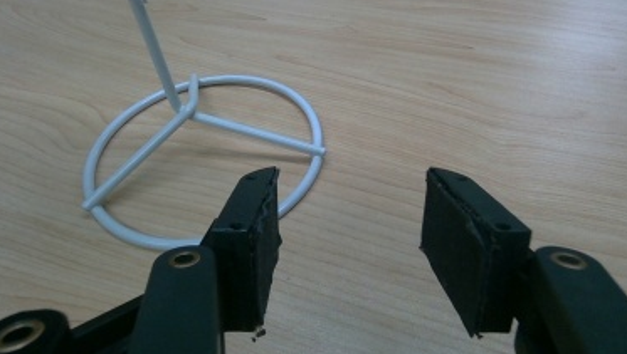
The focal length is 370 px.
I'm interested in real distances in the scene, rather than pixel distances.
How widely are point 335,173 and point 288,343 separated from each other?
0.090 meters

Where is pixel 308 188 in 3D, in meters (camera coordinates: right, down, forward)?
(-0.002, 0.006, 0.190)

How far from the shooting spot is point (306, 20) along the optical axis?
315 millimetres

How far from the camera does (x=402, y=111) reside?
230 millimetres

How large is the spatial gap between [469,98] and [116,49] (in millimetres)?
275

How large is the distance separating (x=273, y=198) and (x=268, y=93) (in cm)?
17.0

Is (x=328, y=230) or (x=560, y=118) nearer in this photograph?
(x=328, y=230)

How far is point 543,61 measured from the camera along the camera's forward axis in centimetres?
26.0

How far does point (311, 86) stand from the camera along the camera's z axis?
0.252 m

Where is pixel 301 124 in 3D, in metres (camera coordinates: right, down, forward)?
(-0.007, -0.032, 0.226)

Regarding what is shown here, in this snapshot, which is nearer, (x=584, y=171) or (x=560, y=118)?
(x=584, y=171)

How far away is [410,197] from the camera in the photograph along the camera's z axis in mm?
186

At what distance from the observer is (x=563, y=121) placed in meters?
0.217

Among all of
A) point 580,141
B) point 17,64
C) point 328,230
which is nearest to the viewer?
point 328,230

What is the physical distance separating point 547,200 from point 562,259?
0.442ft

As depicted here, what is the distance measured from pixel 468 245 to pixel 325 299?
0.089 meters

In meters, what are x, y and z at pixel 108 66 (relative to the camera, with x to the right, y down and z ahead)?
(-0.158, -0.086, 0.282)

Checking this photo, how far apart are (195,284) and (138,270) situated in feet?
0.403

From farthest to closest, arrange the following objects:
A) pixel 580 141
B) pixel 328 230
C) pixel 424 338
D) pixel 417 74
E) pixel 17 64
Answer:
pixel 17 64 > pixel 417 74 > pixel 580 141 > pixel 328 230 > pixel 424 338

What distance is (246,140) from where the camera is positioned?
21.9 cm

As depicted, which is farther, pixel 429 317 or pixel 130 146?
pixel 130 146

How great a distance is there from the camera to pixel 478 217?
75 millimetres

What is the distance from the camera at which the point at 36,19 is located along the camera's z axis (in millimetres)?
341
